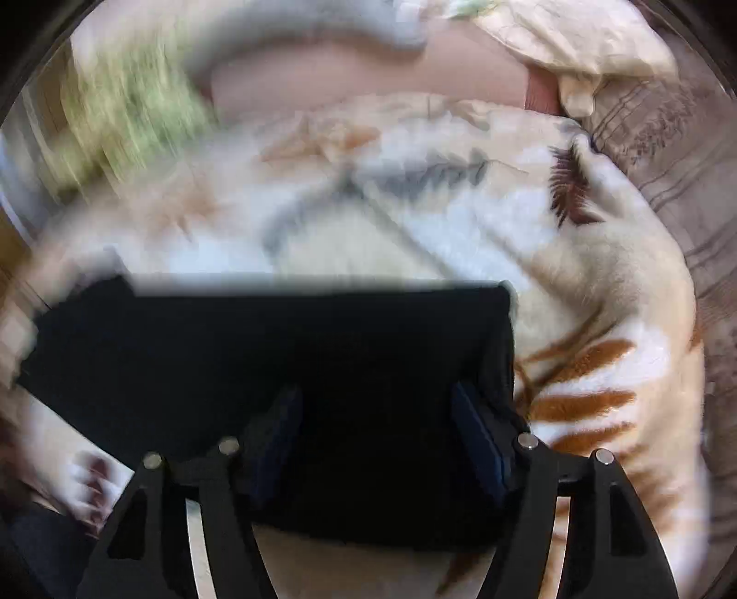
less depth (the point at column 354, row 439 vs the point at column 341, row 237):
The point at column 354, row 439.
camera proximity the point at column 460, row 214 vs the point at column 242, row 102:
The point at column 460, row 214.
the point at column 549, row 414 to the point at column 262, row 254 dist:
19.4 centimeters.
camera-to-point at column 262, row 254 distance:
18.7 centimeters.
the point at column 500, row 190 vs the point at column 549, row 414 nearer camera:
The point at column 549, row 414.
